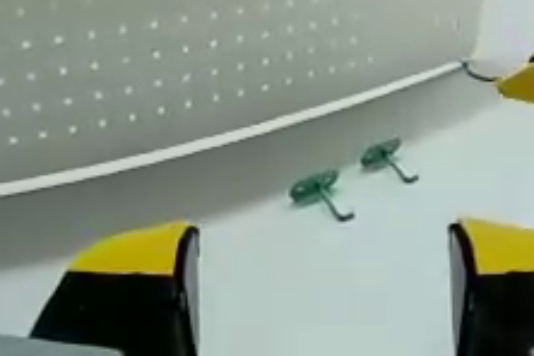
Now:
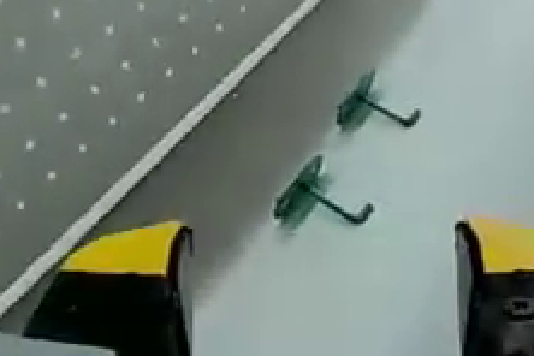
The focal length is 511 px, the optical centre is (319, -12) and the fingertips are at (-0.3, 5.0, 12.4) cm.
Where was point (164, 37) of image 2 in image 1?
[248, 67]
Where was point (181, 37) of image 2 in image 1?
[260, 73]
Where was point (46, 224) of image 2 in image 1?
[112, 146]
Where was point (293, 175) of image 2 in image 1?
[312, 173]
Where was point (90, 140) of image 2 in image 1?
[168, 108]
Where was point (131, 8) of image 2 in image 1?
[233, 37]
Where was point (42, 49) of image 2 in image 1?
[166, 35]
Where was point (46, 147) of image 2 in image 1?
[137, 97]
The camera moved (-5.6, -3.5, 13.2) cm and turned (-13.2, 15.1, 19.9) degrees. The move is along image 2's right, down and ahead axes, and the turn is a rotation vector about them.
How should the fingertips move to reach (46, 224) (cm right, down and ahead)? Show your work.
Match in image 1: (112, 146)
Lens distortion: too large to triangulate
Estimated depth ≈ 24.2 cm
Right of the camera ≈ -15.8 cm
Down from the camera ≈ 13.7 cm
From the fingertips = (right, down, depth) − fingertips = (-15.8, 13.7, 24.2) − (-0.3, 5.0, 12.4) = (-15.5, 8.7, 11.8) cm
If I closed now, would that point be between the fingertips? no
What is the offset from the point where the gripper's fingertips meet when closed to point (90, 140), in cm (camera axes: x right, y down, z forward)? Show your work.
Match in image 1: (168, 108)
Lens distortion: too large to triangulate
Estimated depth ≈ 26.6 cm
Right of the camera ≈ -13.3 cm
Down from the camera ≈ 8.8 cm
From the fingertips = (right, down, depth) − fingertips = (-13.3, 8.8, 26.6) − (-0.3, 5.0, 12.4) = (-13.0, 3.8, 14.2) cm
If I closed now, would that point be between the fingertips? no
